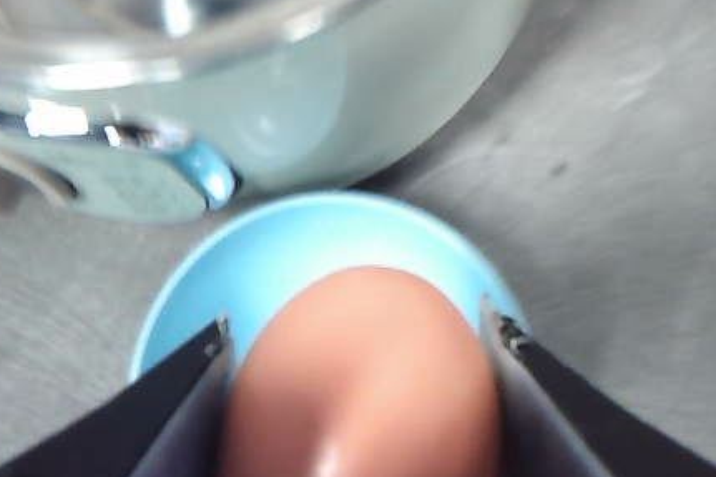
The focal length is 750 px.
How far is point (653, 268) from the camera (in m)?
0.278
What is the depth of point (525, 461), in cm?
10.6
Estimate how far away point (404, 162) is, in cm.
29.8
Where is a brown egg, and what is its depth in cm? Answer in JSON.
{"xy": [364, 414], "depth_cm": 10.1}
